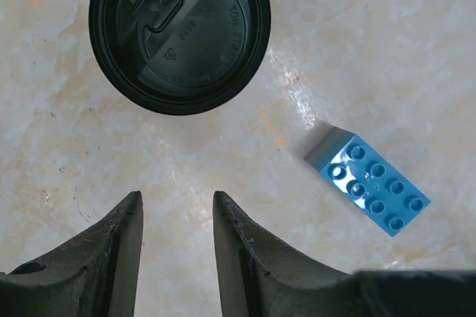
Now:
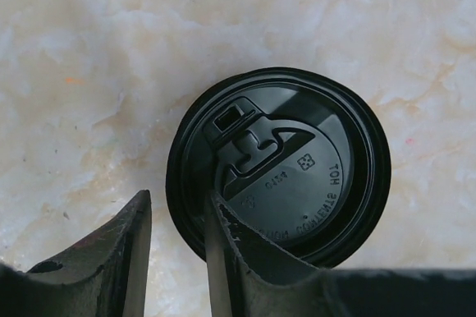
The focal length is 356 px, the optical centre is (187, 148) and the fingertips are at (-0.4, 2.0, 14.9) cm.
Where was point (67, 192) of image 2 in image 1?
[50, 95]
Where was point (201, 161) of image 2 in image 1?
[126, 30]
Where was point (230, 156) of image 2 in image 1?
[144, 18]
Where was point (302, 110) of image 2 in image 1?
out of view
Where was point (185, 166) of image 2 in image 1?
[115, 38]
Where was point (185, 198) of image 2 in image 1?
[117, 64]
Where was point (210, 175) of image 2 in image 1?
[136, 41]
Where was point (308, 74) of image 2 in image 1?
out of view
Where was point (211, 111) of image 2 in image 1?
out of view
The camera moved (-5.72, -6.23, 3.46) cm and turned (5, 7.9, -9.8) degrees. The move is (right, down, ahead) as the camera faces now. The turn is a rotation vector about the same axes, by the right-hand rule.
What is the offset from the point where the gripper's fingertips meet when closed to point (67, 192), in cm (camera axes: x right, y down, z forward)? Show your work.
Match in image 1: (50, 95)
Lens distortion: small
Corrected for the turn = (50, 95) rotated by (-5, -7.9, 9.8) degrees = (2, 96)
Parallax in y = 96 - 192 = -96 px
Pixels from centre = 96 - 148 = -52 px
Depth = (focal length * move down - pixels from centre * move ahead) / parallax = (356 * (-6.23) - (-52) * 3.46) / (-96) = (-2217.88 - (-179.92)) / (-96) = -2037.96 / (-96) = 21.2 cm
Right of the camera = (x - centre x) * depth / focal length = (67 - 187) * 21.2 / 356 = -7.1 cm
Down from the camera = (y - centre y) * depth / focal length = (192 - 148) * 21.2 / 356 = 2.6 cm
Offset = (right, down, depth) - fingertips = (-7.1, 2.6, 21.2) - (-0.4, 2.0, 14.9) = (-6.7, 0.6, 6.3) cm
Between the fingers? no
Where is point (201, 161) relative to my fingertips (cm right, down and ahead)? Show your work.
Match in image 1: (126, 30)
Lens distortion: small
Corrected for the turn = (126, 30) rotated by (-5, -7.9, 9.8) degrees = (95, 48)
Parallax in y = 48 - 161 = -113 px
Pixels from centre = 48 - 148 = -100 px
Depth = (focal length * move down - pixels from centre * move ahead) / parallax = (356 * (-6.23) - (-100) * 3.46) / (-113) = (-2217.88 - (-346)) / (-113) = -1871.88 / (-113) = 16.6 cm
Right of the camera = (x - centre x) * depth / focal length = (201 - 187) * 16.6 / 356 = 0.7 cm
Down from the camera = (y - centre y) * depth / focal length = (161 - 148) * 16.6 / 356 = 0.6 cm
Offset = (right, down, depth) - fingertips = (0.7, 0.6, 16.6) - (-0.4, 2.0, 14.9) = (1.1, -1.4, 1.7) cm
Between the fingers? no
